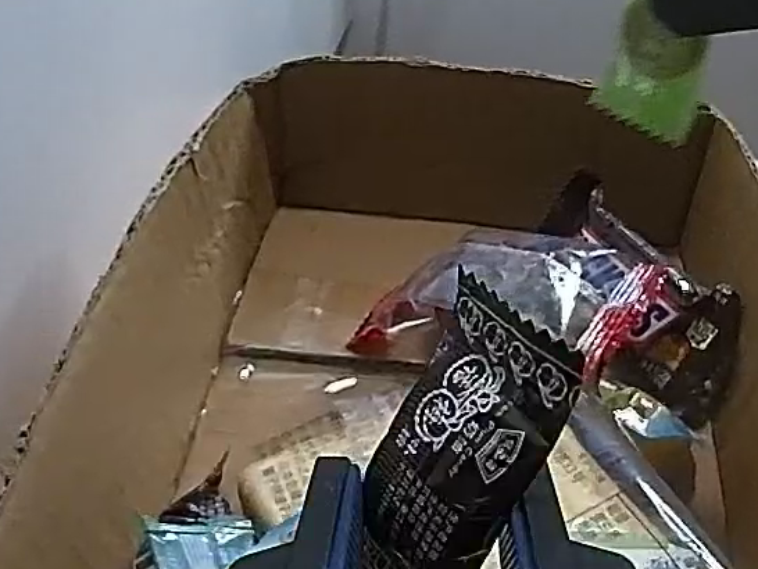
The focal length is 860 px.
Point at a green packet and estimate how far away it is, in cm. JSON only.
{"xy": [651, 82], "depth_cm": 19.2}
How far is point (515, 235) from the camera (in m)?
0.257
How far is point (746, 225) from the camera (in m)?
0.249
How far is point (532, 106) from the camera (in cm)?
29.2
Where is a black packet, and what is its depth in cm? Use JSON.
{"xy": [482, 415], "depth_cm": 10.9}
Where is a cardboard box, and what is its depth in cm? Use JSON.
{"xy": [326, 176], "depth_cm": 31.3}
